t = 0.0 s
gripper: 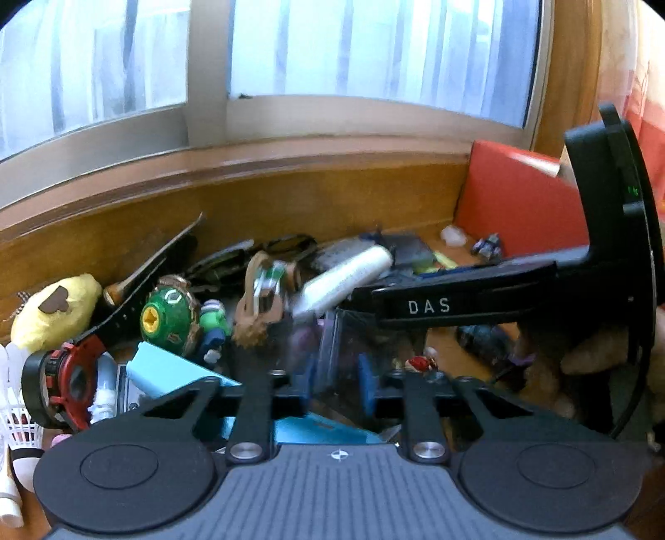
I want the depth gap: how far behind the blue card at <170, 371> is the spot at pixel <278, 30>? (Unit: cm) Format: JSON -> {"estimate_cm": 12.9}
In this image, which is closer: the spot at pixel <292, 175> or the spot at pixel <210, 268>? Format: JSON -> {"estimate": "spot at pixel <210, 268>"}
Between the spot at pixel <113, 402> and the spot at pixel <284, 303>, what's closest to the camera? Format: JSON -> {"estimate": "spot at pixel <113, 402>"}
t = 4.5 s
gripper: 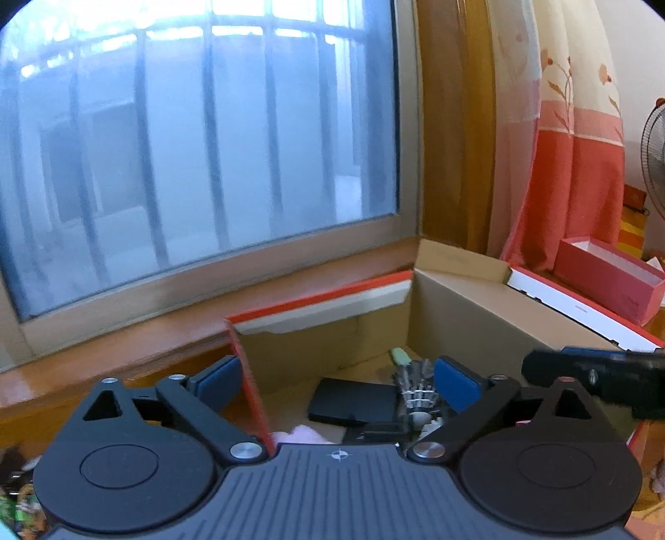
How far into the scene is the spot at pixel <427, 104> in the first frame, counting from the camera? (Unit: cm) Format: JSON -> {"estimate_cm": 44.5}
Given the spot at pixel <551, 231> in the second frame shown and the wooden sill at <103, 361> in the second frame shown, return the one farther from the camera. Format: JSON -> {"estimate": "spot at pixel <551, 231> in the second frame shown"}
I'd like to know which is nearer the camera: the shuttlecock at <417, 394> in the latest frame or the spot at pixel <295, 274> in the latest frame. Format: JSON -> {"estimate": "shuttlecock at <417, 394> in the latest frame"}
